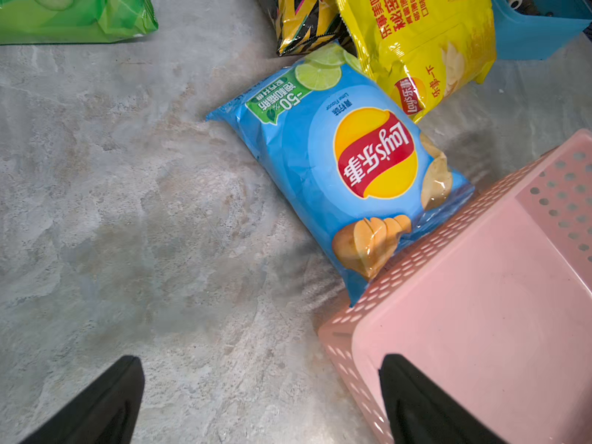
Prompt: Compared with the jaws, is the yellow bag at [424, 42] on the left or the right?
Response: Should be right.

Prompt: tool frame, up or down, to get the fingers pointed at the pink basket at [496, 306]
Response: The gripper should go down.

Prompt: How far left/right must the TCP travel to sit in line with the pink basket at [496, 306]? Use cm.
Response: 24.5 cm right.

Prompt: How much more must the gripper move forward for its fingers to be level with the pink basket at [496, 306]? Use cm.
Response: About 13.4 cm.

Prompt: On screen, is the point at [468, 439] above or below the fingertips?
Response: In the camera image, the point at [468, 439] is below the fingertips.

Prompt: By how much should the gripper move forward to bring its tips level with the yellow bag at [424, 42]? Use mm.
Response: 257 mm along the approach axis.

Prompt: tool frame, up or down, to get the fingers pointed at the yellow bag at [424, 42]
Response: Move up.

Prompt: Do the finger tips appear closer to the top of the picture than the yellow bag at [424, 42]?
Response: No.

